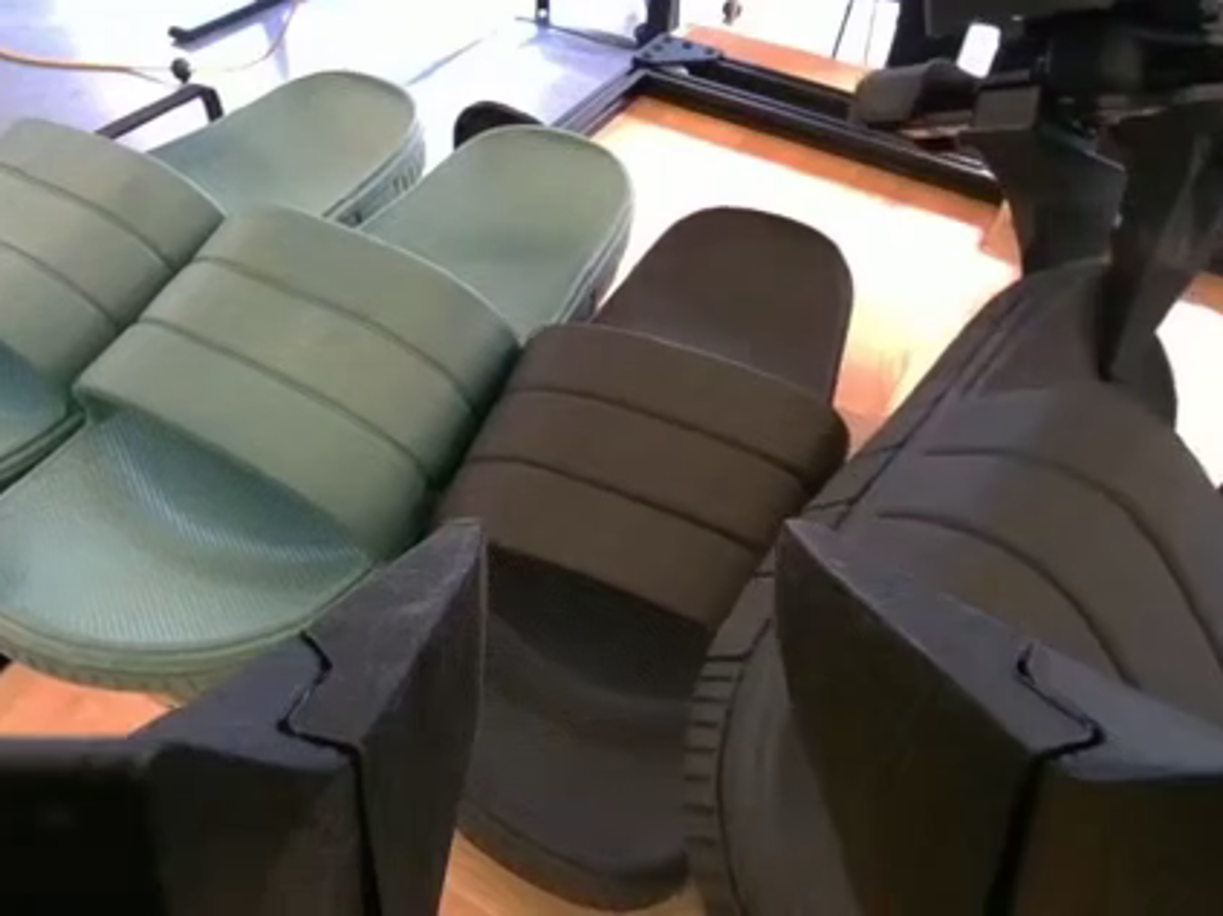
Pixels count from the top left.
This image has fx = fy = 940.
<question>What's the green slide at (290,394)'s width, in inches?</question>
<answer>3.2 in</answer>
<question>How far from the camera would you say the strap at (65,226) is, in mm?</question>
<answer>235 mm</answer>
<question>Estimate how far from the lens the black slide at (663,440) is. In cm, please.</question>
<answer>20.6 cm</answer>
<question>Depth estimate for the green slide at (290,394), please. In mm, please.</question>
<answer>215 mm</answer>
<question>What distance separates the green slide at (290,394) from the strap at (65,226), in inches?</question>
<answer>3.1 in</answer>
